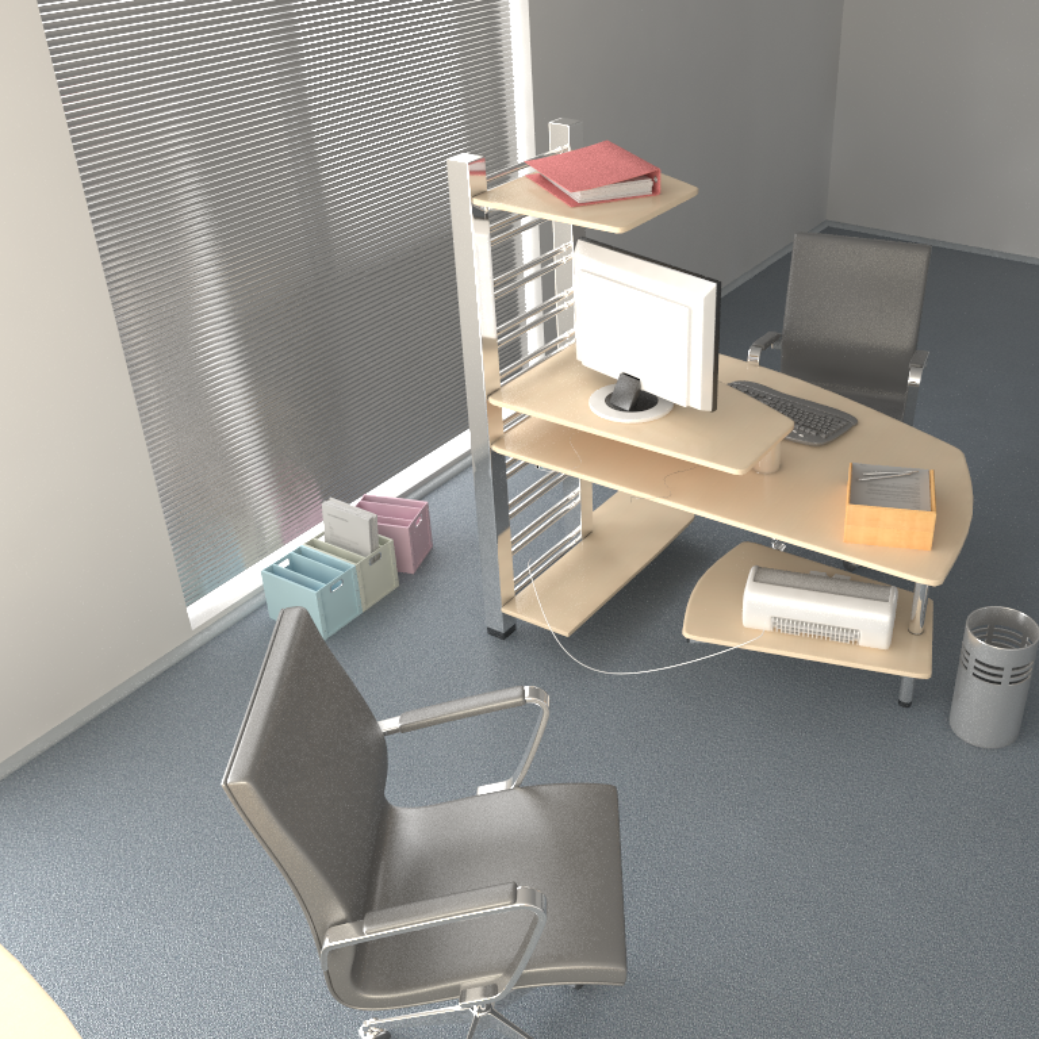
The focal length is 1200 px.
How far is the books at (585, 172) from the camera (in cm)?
326.4
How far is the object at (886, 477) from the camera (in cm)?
327.6
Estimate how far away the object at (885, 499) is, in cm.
320.4
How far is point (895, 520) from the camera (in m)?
3.204
